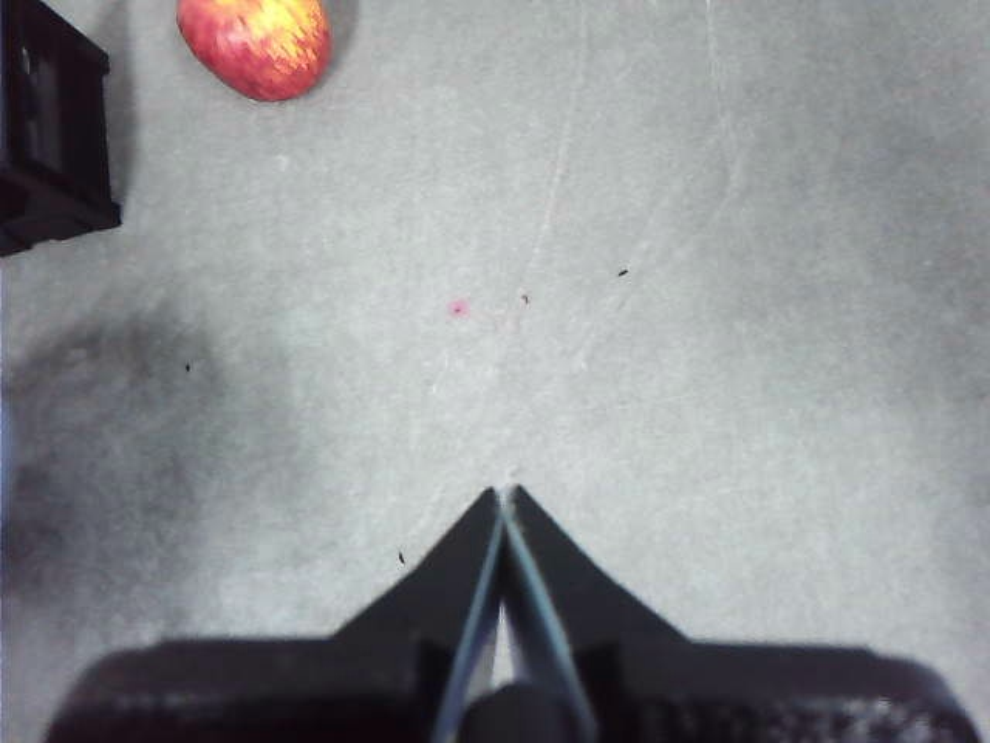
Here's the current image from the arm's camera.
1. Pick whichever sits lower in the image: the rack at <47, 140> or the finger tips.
the finger tips
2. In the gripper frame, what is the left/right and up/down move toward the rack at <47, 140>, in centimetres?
24.6 cm to the left; 5.2 cm up
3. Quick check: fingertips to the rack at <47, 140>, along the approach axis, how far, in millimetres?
279 mm
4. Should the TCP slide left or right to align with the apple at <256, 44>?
left
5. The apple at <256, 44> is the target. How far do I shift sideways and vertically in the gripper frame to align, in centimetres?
12.6 cm to the left; 9.8 cm up
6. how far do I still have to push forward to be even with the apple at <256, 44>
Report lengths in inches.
10.8 in
